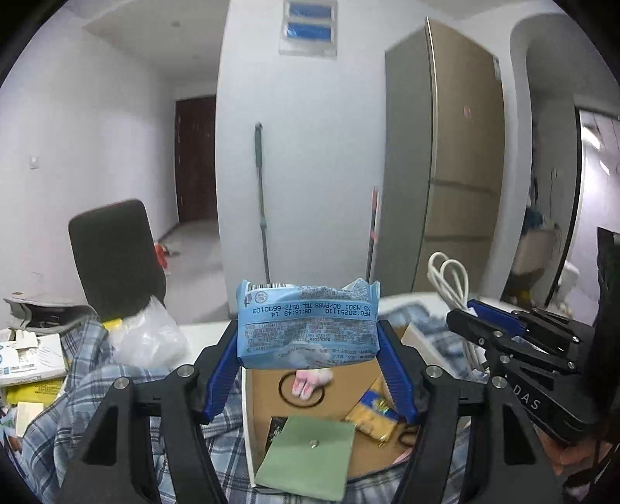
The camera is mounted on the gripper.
Prompt: Under 10 centimeters from the camera, the pink charm near <302, 386>?
Response: nope

Prompt: Estimate depth: the yellow packet near <372, 417>. Roughly is fine. Answer in a sentence.
Response: That's 21 centimeters.

Prompt: Which one is closer to the lens, the green pouch near <308, 454> or the spot at pixel <188, 373>, in this image? Answer in a sentence.
Response: That would be the spot at pixel <188, 373>.

Prompt: How far apart are the yellow packet near <372, 417> and the green pouch near <308, 454> in real space, point to point? Roughly is fine. Tell me briefly.
Response: 9 centimeters or so.

Prompt: What's the camera's distance to the spot at pixel <435, 135>? Roughly is fine. Tell me briefly.
Response: Close to 78 centimeters.

Prompt: Check the photo: how much farther is the spot at pixel <270, 107> than the blue wipes packet near <308, 324>? Roughly is fine. Tell me briefly.
Response: 95 centimeters farther.

Prompt: Check whether the distance from the camera to the spot at pixel <167, 229> exceeds 200 centimeters.
Response: yep

Prompt: Which is nearer in depth, the spot at pixel <316, 221> or the spot at pixel <376, 436>? Answer in a sentence.
Response: The spot at pixel <376, 436> sits closer.

